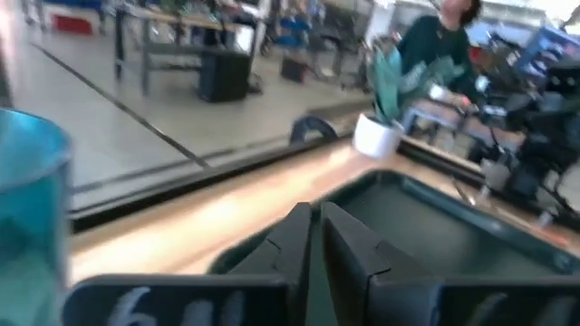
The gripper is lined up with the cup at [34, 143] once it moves 14.7 centimetres to the left and 1.4 centimetres up.
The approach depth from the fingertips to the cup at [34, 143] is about 5.2 centimetres.
